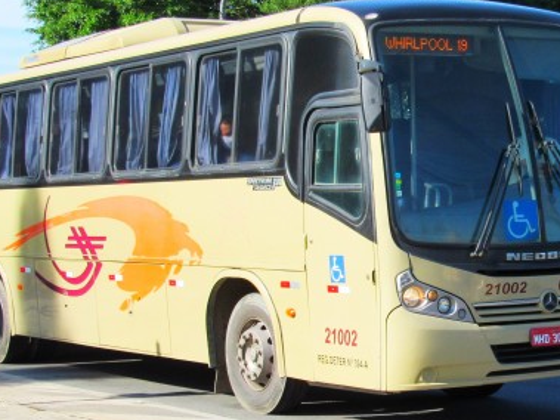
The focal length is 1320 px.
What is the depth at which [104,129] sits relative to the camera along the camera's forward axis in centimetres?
1403

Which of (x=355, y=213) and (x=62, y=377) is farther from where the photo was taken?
(x=62, y=377)

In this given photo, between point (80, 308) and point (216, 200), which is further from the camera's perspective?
point (80, 308)

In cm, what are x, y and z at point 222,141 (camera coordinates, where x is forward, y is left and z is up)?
(1180, 51, 61)

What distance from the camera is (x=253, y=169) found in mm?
11240

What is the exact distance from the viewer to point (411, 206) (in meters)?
9.62

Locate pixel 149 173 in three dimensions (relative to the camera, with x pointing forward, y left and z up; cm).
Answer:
(1302, 127, 35)

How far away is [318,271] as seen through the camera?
10.3 m

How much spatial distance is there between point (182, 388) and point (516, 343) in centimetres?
481

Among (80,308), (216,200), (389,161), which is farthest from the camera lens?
(80,308)

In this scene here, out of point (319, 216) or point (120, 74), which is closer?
point (319, 216)

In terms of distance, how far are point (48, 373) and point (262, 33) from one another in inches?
227

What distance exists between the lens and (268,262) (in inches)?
432

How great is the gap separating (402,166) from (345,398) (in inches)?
140

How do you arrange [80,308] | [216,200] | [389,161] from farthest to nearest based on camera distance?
[80,308], [216,200], [389,161]

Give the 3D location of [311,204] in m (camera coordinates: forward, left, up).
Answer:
(10.39, -0.24, 0.04)

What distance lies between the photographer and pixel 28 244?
15553 millimetres

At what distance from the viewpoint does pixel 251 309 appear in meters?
11.3

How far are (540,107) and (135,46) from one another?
16.6 feet

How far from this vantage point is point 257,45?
37.3 ft

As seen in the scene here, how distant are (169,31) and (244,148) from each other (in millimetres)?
2901

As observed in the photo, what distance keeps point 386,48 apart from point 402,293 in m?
1.86

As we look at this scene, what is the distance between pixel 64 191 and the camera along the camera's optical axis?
14.7m
